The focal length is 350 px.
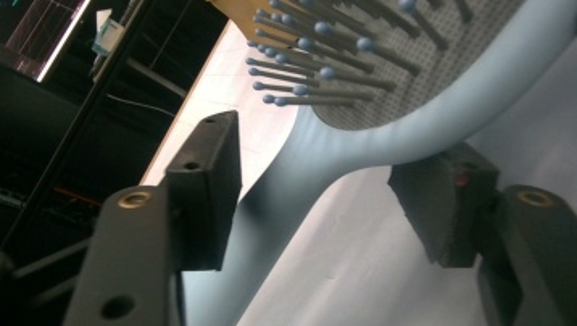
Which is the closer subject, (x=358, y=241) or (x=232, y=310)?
(x=232, y=310)

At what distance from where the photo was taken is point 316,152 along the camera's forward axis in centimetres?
9.1

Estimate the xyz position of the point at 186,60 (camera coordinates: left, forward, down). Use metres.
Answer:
(0.477, 1.650, -0.479)

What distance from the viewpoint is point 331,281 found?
5.32 inches

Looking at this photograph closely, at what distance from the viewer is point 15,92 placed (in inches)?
54.19

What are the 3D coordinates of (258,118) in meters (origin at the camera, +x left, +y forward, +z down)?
(0.021, 0.249, -0.031)

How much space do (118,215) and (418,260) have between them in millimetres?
88

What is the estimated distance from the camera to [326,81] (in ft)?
0.267

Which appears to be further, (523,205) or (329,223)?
(329,223)

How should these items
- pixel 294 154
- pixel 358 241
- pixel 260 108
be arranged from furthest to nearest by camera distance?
pixel 260 108
pixel 358 241
pixel 294 154

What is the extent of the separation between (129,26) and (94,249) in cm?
114.0

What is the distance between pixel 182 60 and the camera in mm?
1642

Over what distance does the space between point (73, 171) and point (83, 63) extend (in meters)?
0.532

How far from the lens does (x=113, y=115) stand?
1.509m

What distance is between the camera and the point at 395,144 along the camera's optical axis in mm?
78

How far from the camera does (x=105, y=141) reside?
156.8cm

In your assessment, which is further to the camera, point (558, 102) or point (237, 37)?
point (237, 37)

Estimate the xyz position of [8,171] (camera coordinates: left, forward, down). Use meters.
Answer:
(1.272, 1.626, 0.040)

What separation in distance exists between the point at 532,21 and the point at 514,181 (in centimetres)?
5.5

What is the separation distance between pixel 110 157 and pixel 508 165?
1.767 m

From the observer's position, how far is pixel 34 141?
1547 millimetres

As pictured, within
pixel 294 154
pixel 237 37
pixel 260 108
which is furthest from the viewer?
pixel 237 37

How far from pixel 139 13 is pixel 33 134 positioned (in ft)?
2.886
